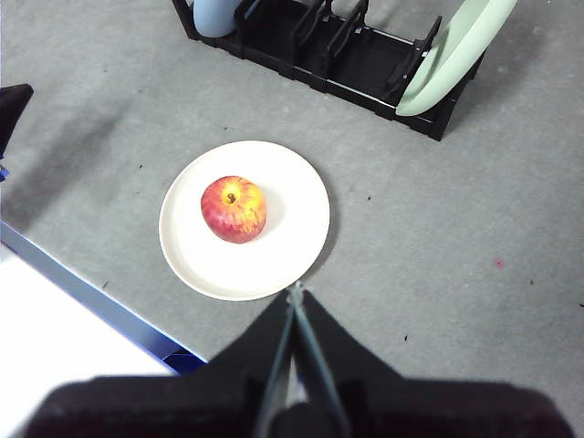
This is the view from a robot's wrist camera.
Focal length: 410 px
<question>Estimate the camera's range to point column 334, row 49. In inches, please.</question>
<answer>20.1 inches</answer>
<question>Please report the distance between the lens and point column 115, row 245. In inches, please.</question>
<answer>19.9 inches</answer>
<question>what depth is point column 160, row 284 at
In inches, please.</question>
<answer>19.0 inches</answer>
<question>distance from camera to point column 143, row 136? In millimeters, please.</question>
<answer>564 millimeters</answer>
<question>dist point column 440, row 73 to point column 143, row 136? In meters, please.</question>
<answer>0.389 meters</answer>
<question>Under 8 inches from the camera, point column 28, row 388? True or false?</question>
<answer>false</answer>
